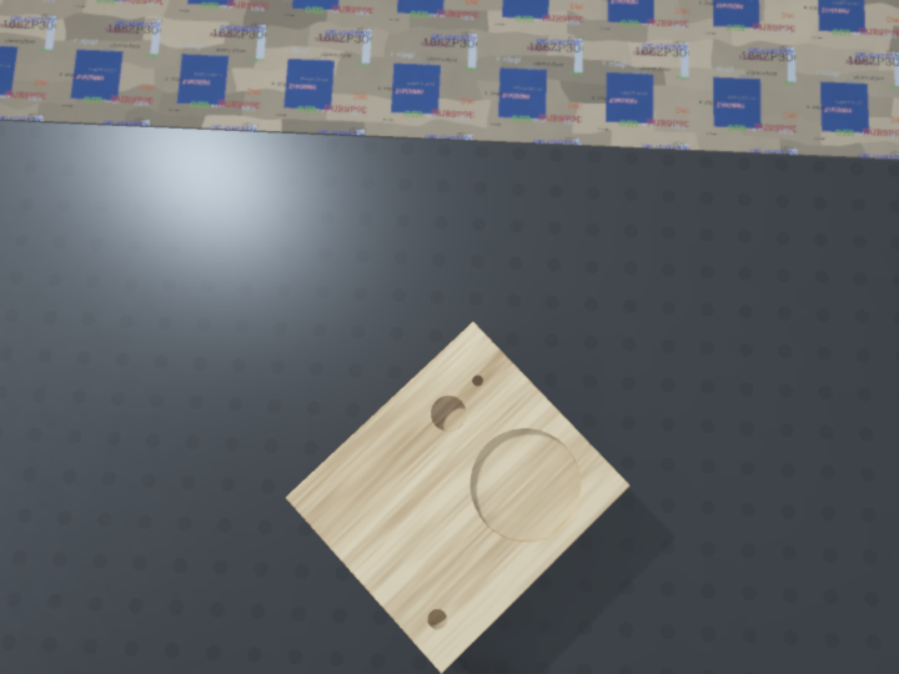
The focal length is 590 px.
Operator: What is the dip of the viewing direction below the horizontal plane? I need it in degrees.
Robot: 83 degrees
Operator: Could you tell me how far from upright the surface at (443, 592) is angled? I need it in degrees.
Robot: 90 degrees
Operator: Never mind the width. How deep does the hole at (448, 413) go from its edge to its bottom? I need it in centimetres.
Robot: 0.9 centimetres
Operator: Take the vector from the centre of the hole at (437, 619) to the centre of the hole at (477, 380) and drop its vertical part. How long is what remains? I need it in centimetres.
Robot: 10.3 centimetres
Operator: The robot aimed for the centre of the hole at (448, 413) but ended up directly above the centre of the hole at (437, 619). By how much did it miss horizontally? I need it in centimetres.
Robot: 8.7 centimetres
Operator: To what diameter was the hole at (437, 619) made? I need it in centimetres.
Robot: 0.8 centimetres
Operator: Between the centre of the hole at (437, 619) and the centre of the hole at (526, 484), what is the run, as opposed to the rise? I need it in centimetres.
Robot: 6.8 centimetres
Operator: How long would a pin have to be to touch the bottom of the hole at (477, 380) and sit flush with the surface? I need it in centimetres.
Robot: 0.6 centimetres
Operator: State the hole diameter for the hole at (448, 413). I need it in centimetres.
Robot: 1.6 centimetres
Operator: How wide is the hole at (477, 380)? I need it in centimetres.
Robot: 0.5 centimetres
